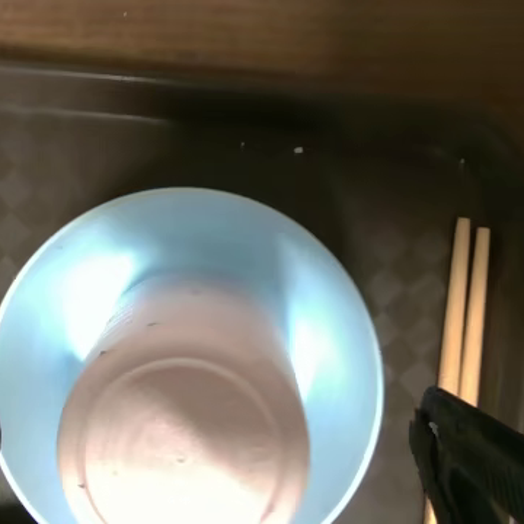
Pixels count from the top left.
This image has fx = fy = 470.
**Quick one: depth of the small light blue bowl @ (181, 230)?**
14.7 cm

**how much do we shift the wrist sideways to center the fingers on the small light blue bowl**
left 0.6 cm

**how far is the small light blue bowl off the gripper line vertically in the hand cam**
up 1.8 cm

